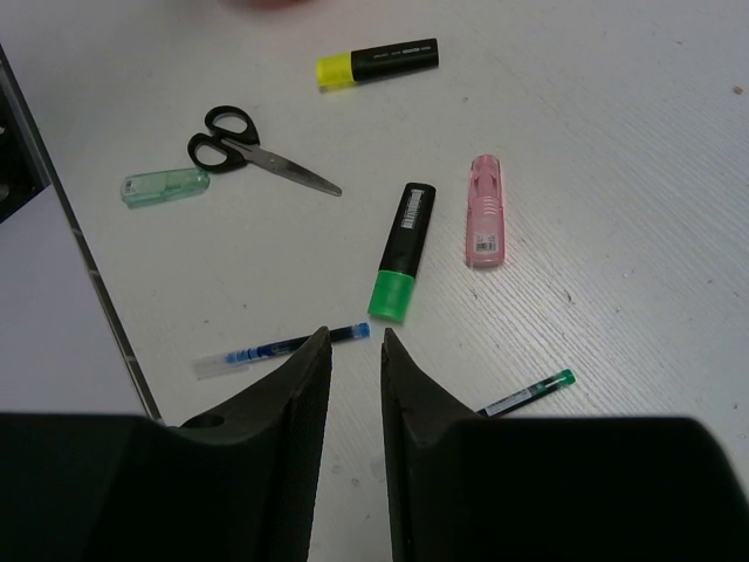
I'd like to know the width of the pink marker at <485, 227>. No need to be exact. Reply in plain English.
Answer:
I'd estimate 1 inch.
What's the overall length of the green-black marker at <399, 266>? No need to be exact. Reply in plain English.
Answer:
It's 4 inches long.
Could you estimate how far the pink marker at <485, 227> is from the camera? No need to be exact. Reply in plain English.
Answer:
About 13 inches from the camera.
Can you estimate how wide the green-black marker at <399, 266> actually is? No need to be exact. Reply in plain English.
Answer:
Roughly 1 inch.
